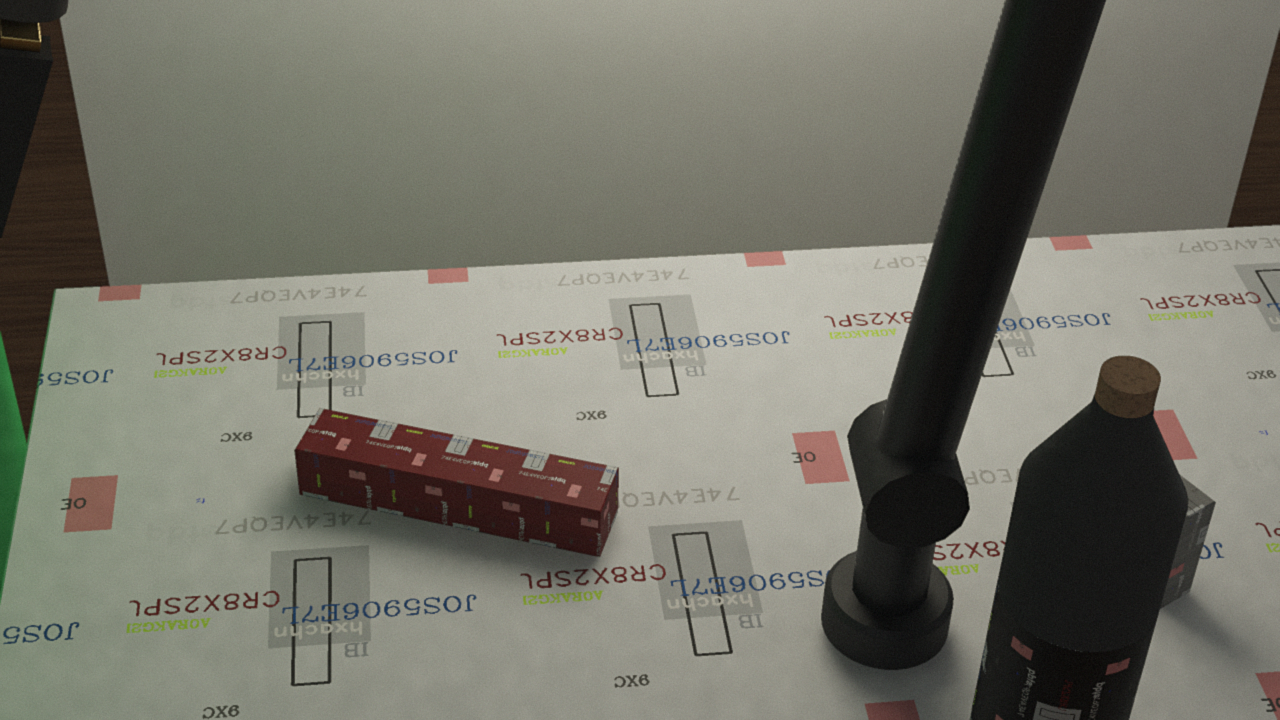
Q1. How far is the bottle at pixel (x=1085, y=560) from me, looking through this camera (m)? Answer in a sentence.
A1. From where the picture was taken, the bottle at pixel (x=1085, y=560) is about 1.00m away.

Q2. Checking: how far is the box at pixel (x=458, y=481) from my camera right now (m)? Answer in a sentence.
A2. From where the picture was taken, the box at pixel (x=458, y=481) is about 1.30m away.

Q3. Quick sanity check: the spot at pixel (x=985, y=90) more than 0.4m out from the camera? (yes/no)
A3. yes

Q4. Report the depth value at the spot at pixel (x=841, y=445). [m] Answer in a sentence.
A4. The spot at pixel (x=841, y=445) is at a depth of 1.40m.

